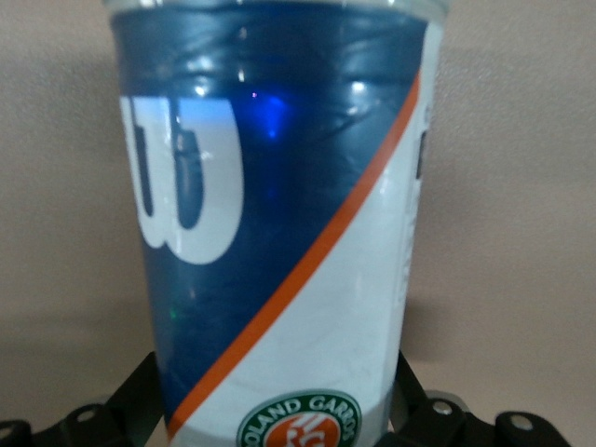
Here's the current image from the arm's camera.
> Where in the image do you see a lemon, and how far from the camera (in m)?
Not in this picture.
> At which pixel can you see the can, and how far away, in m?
(280,234), 0.078 meters
